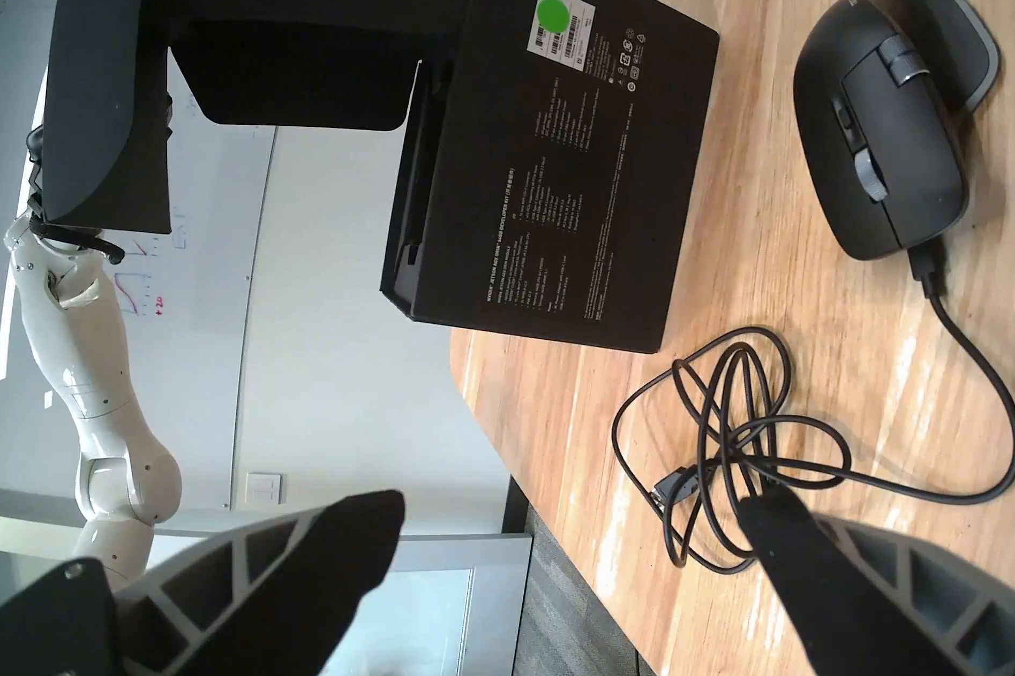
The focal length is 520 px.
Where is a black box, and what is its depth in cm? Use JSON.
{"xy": [553, 144], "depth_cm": 27.6}
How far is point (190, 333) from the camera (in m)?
1.739
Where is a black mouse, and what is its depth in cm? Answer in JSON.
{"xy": [896, 62], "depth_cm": 15.5}
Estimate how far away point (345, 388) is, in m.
1.999
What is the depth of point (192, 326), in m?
1.740
